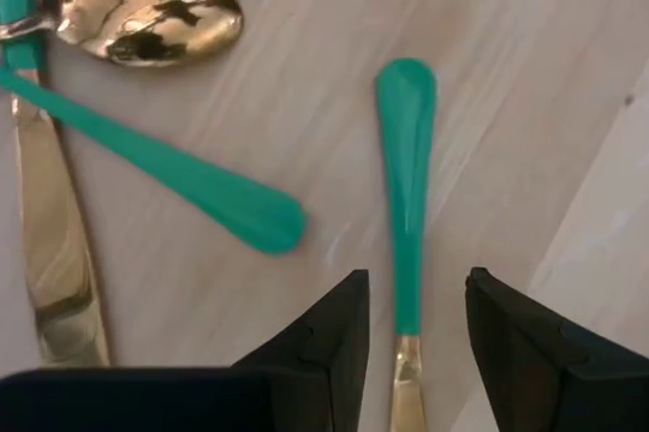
claw tip to the knife located at (63,288) distance: 4.2 inches
fingertip-to-teal handle located at (22,52) distance: 5.3 inches
finger-to-teal-green handle located at (406,91) gap: 2.7 inches
